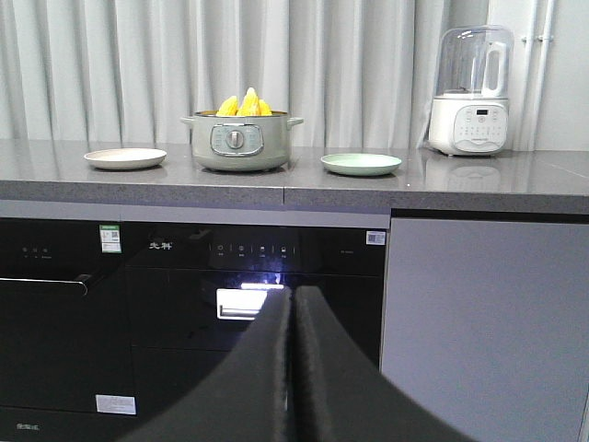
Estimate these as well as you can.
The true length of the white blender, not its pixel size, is 36.3 cm.
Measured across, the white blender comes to 20.6 cm.
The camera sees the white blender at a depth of 128.5 cm.
